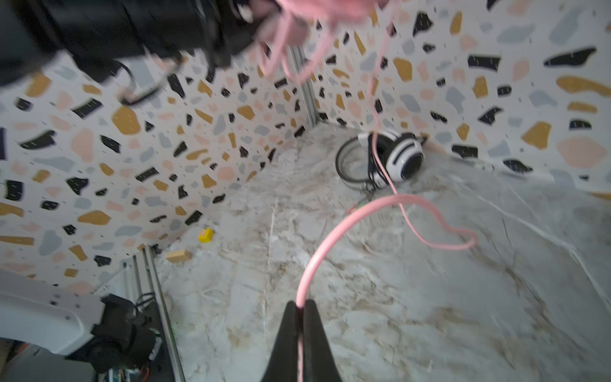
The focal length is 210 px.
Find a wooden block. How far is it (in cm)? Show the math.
Position in the image: (178, 256)
Edge pixels: (166, 259), (191, 253)
Span in the image = √((191 - 166)² + (259 - 253)²) = 26 px
Real span ≈ 6.9 cm
Distance = focal length · real span / span in the image = 210 · 6.9 / 26 = 55.7 cm
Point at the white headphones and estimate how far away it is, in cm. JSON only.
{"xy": [402, 158], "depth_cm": 46.9}
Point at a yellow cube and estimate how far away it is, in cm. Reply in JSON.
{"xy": [206, 236], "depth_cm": 59.2}
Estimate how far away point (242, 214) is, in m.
0.626
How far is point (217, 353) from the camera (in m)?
0.396
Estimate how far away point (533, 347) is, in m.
0.283
